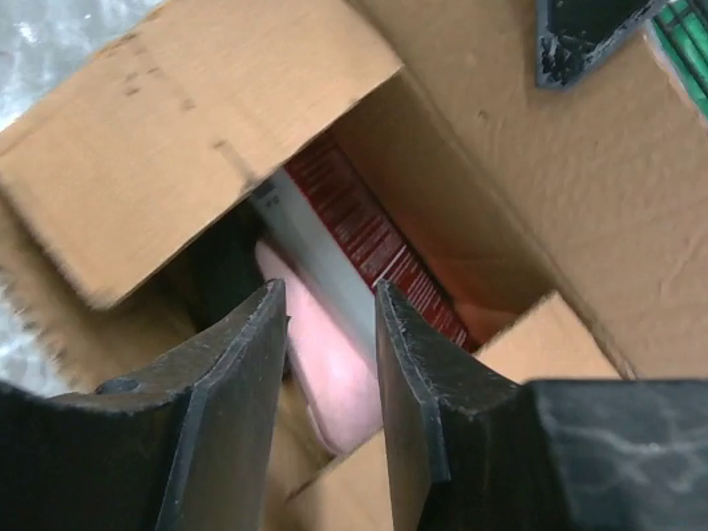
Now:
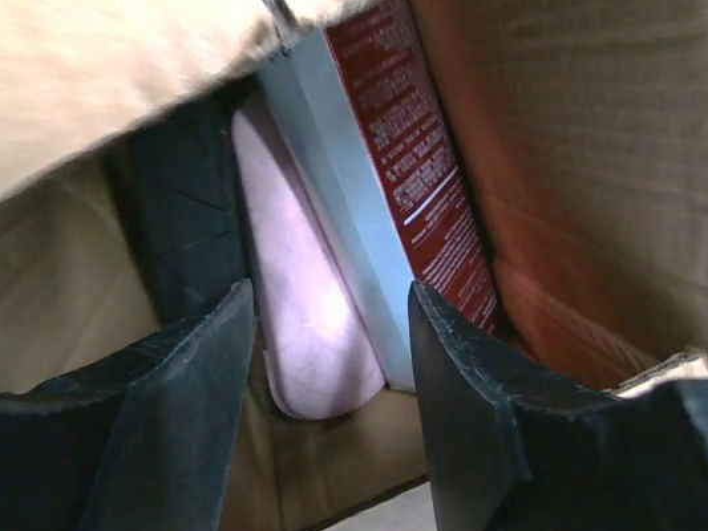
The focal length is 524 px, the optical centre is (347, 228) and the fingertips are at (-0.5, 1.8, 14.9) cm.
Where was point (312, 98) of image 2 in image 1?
[295, 227]
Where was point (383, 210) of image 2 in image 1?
[356, 278]
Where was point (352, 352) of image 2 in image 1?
[369, 394]
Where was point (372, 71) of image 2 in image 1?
[329, 198]
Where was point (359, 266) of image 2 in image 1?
[355, 323]
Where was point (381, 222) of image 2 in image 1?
[357, 286]
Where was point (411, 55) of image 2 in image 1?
[352, 185]
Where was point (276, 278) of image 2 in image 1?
[305, 347]
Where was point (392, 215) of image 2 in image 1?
[363, 281]
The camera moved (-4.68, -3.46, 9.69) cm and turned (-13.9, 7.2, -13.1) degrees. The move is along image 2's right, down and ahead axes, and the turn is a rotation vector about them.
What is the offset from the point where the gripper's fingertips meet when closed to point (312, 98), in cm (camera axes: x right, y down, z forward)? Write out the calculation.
Same point in image 1: (295, 227)
Lens distortion: small
With the camera's turn undone = (295, 227) rotated by (13.9, -7.2, 13.1) degrees = (241, 76)
Disparity in x = 241 - 312 = -71 px
Pixels from centre = 241 - 347 = -106 px
Depth = (focal length * move right - pixels from centre * move ahead) / disparity = (524 * (-4.68) - (-106) * 9.69) / (-71) = (-2452.32 - (-1027.14)) / (-71) = -1425.18 / (-71) = 20.1 cm
Right of the camera = (x - centre x) * depth / focal length = (312 - 347) * 20.1 / 524 = -1.3 cm
Down from the camera = (y - centre y) * depth / focal length = (98 - 228) * 20.1 / 524 = -5.0 cm
Offset = (right, down, depth) - fingertips = (-1.3, -5.0, 20.1) - (-0.5, 1.8, 14.9) = (-0.8, -6.8, 5.2) cm
Between the fingers? no
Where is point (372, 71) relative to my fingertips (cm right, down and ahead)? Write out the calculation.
Same point in image 1: (329, 198)
Lens distortion: small
With the camera's turn undone = (329, 198) rotated by (13.9, -7.2, 13.1) degrees = (283, 54)
Disparity in x = 283 - 372 = -89 px
Pixels from centre = 283 - 347 = -64 px
Depth = (focal length * move right - pixels from centre * move ahead) / disparity = (524 * (-4.68) - (-64) * 9.69) / (-89) = (-2452.32 - (-620.16)) / (-89) = -1832.16 / (-89) = 20.6 cm
Right of the camera = (x - centre x) * depth / focal length = (372 - 347) * 20.6 / 524 = 1.0 cm
Down from the camera = (y - centre y) * depth / focal length = (71 - 228) * 20.6 / 524 = -6.2 cm
Offset = (right, down, depth) - fingertips = (1.0, -6.2, 20.6) - (-0.5, 1.8, 14.9) = (1.5, -8.0, 5.7) cm
Between the fingers? no
